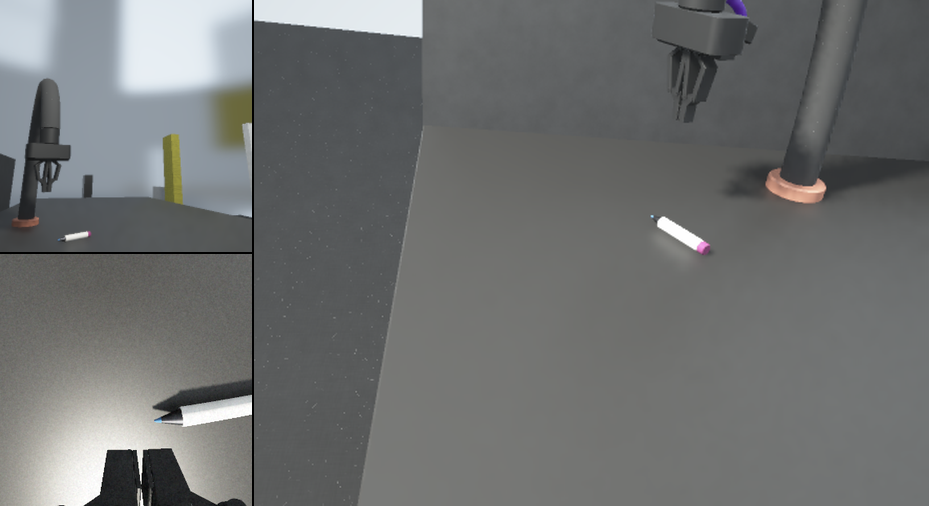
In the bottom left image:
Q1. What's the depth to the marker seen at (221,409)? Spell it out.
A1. Twenty-four centimetres.

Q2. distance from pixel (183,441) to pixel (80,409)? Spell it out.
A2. Nine centimetres.

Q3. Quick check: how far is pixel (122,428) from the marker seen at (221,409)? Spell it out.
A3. Eight centimetres.

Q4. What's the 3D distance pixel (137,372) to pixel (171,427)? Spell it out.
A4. Five centimetres.

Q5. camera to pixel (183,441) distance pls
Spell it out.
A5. Twenty-six centimetres.

